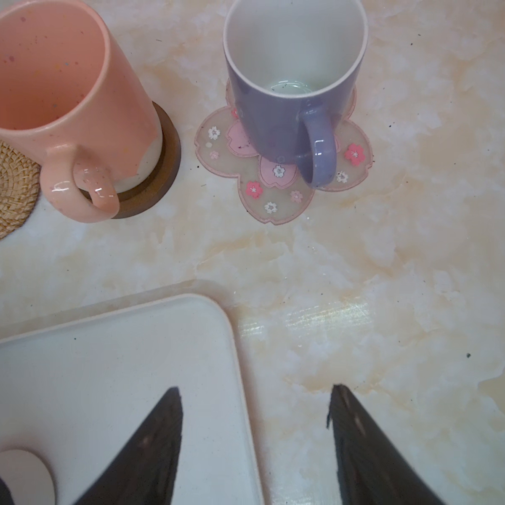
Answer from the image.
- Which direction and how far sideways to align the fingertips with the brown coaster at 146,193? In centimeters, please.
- left by 9.2 cm
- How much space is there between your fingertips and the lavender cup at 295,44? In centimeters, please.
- 23.1 cm
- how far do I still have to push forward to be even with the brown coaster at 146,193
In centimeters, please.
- 16.9 cm
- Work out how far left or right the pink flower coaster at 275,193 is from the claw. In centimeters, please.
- right by 1.7 cm
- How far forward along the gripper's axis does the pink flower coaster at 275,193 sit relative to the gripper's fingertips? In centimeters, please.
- 17.2 cm
